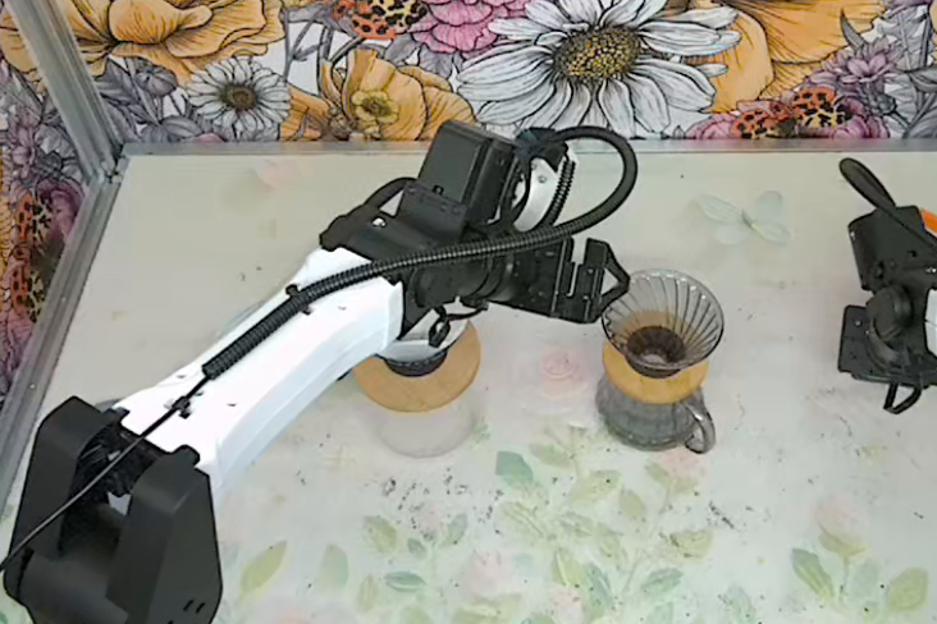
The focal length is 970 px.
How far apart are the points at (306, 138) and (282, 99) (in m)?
0.068
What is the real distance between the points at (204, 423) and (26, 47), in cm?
79.2
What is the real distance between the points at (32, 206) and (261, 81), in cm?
30.1
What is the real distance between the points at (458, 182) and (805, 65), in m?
0.667
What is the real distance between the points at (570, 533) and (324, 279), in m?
0.451
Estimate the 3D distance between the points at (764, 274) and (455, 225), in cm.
55.4
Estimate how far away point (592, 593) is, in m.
0.878
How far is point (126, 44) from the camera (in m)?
1.160
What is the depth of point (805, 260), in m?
1.126
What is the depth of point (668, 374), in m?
0.901
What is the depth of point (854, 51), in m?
1.176
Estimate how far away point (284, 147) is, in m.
1.288
